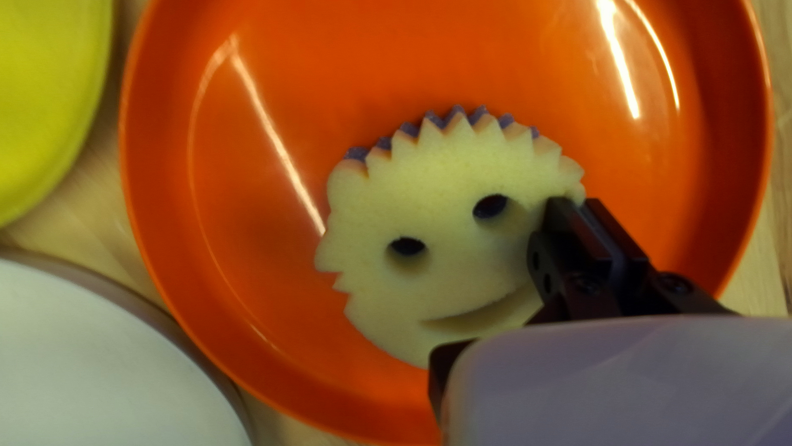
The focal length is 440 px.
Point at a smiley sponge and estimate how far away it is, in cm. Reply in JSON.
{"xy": [433, 235], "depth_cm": 15.9}
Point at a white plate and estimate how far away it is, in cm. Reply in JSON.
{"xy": [81, 371], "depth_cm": 23.9}
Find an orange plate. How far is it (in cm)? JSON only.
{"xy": [247, 124], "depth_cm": 18.4}
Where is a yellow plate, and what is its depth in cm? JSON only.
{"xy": [43, 93], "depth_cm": 17.8}
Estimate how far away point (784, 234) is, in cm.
20.3
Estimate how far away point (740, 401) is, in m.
0.065
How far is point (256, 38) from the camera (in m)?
0.170
